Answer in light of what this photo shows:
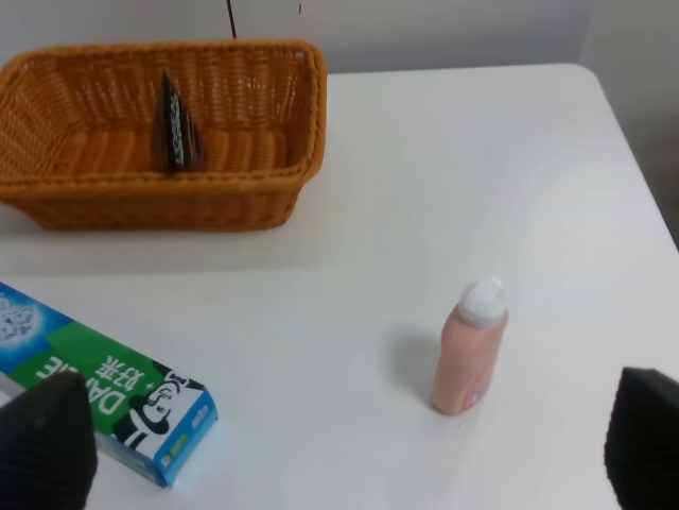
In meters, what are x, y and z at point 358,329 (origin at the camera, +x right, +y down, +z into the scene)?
(0.016, 0.055, 0.500)

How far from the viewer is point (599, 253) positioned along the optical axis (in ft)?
1.778

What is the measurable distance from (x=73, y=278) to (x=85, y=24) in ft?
1.002

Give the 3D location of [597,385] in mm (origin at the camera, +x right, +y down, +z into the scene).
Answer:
(186, 90, 462)

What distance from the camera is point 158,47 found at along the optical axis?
1.974ft

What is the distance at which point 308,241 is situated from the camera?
1.846 feet

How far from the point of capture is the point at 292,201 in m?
0.539

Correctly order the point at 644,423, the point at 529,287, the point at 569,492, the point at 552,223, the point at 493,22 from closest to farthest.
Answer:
1. the point at 644,423
2. the point at 569,492
3. the point at 529,287
4. the point at 552,223
5. the point at 493,22

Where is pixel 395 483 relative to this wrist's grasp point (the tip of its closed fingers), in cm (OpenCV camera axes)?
(3.3, 11.6, 30.1)

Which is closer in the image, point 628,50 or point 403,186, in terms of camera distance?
point 403,186

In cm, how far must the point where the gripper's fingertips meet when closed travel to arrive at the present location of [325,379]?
35.8

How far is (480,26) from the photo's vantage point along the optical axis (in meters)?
0.722

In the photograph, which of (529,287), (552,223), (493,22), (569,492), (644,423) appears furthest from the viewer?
(493,22)

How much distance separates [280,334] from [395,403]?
4.15 inches

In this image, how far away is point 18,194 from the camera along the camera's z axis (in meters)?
0.490

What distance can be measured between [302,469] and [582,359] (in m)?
0.220

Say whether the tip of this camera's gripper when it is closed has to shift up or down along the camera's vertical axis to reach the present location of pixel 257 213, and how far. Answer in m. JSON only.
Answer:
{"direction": "up", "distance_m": 0.070}

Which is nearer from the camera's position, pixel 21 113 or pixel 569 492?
pixel 569 492

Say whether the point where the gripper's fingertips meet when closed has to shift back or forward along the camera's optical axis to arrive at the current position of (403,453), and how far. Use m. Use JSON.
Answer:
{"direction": "forward", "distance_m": 0.314}

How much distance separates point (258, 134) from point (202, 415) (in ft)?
1.000

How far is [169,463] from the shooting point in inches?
16.11

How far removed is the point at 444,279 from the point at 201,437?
0.746 feet

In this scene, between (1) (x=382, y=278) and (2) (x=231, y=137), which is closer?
(1) (x=382, y=278)

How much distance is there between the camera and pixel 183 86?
61.9 cm

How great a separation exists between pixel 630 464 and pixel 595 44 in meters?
0.738

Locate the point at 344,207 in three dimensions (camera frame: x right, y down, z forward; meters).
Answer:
(0.006, -0.048, 0.588)

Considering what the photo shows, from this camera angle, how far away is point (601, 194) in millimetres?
587
